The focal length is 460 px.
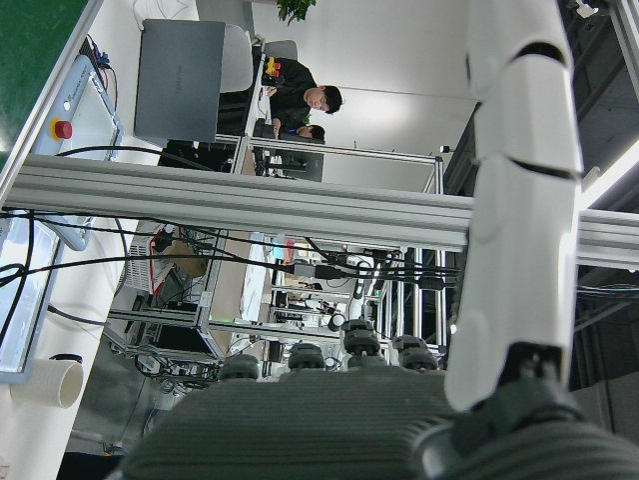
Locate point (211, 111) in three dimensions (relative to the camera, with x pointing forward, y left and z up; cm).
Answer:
(121.1, 28.7, 34.5)

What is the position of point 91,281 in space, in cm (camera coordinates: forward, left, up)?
(110.1, 54.6, -9.1)

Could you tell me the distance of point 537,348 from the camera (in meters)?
0.08

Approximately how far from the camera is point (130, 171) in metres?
0.54

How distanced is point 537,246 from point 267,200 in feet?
1.51

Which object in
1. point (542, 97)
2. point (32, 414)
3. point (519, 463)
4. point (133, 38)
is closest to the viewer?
point (519, 463)

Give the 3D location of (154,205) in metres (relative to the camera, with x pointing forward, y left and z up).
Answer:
(0.529, 0.190, 0.043)

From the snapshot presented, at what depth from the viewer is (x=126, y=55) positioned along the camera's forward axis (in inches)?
45.25

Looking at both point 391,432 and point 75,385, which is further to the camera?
point 75,385

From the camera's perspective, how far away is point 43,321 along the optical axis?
867 millimetres

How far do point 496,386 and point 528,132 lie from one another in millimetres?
48

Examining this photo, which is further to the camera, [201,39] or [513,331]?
[201,39]

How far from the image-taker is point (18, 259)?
76.3cm

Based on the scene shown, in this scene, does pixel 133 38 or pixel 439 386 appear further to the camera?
pixel 133 38

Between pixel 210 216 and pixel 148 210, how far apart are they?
2.83 inches

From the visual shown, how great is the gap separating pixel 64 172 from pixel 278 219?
25.7 cm

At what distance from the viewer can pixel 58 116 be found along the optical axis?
0.74 metres

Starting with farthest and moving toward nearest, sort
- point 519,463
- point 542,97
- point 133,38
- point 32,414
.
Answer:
point 133,38, point 32,414, point 542,97, point 519,463

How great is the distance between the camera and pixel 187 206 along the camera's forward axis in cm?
52.8

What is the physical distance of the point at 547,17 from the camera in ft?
0.32

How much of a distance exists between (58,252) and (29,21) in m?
0.61

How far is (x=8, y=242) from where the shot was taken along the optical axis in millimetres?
736

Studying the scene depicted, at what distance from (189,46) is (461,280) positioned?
4.188 ft
